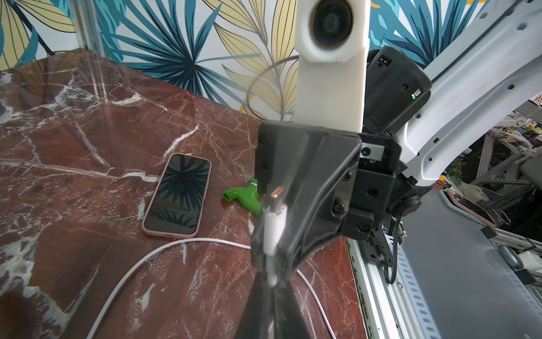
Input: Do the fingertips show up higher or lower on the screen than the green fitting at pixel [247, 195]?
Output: Lower.
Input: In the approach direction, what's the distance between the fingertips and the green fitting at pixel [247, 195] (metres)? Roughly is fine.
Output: 0.22 m.
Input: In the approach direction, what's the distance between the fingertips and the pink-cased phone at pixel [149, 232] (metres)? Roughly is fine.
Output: 0.13 m.
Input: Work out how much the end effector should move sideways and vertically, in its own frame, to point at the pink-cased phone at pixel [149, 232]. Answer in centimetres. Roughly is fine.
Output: Left: 16 cm; down: 10 cm.
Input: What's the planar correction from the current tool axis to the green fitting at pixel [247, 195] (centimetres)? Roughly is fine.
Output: Left: 4 cm; down: 11 cm.
